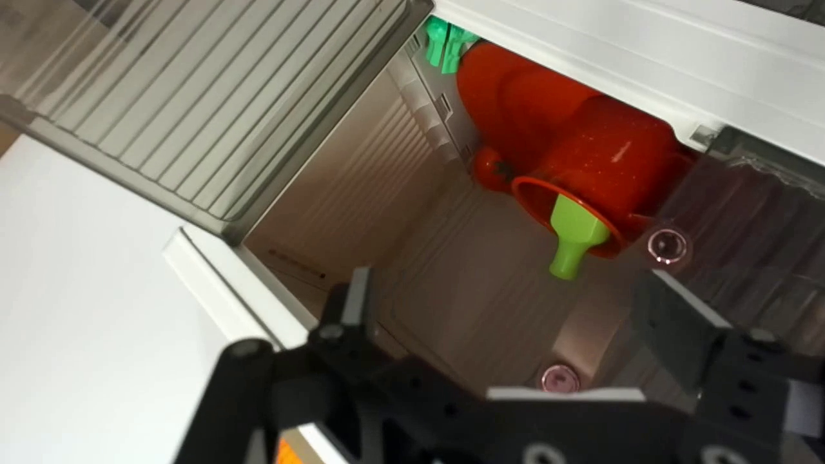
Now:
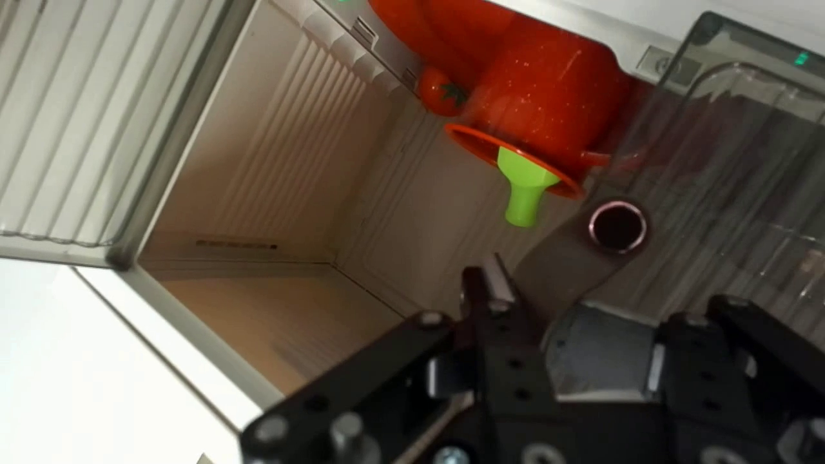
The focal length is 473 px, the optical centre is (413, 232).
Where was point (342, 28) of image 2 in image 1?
[429, 99]
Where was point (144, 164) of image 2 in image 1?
[276, 162]
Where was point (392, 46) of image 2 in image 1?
[460, 122]
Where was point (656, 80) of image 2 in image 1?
[704, 149]
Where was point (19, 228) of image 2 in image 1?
[177, 188]
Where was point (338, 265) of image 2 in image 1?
[370, 309]
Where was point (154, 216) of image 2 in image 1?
[268, 207]
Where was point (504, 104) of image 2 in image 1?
[570, 165]
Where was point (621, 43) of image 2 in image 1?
[678, 120]
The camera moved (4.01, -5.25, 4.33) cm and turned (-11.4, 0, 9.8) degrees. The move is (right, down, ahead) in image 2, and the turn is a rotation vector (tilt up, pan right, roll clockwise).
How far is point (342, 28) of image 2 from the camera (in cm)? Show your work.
Match in image 1: (429, 99)
Lens distortion: small
Without the rotation = (429, 99) rotated by (11.4, 0, -9.8) degrees = (397, -11)
Disparity in x = 397 - 342 = 55 px
Pixels from centre = 397 - 413 = -16 px
Depth = (focal length × move right - pixels from centre × move ahead) / disparity = (473 × 4.01 - (-16) × 4.33) / 55 = (1896.73 - (-69.28)) / 55 = 1966.01 / 55 = 35.7 cm
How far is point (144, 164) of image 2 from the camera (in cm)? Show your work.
Match in image 1: (276, 162)
Lens distortion: small
Without the rotation = (276, 162) rotated by (11.4, 0, -9.8) degrees = (251, 88)
Disparity in x = 251 - 144 = 107 px
Pixels from centre = 251 - 413 = -162 px
Depth = (focal length × move right - pixels from centre × move ahead) / disparity = (473 × 4.01 - (-162) × 4.33) / 107 = (1896.73 - (-701.46)) / 107 = 2598.19 / 107 = 24.3 cm
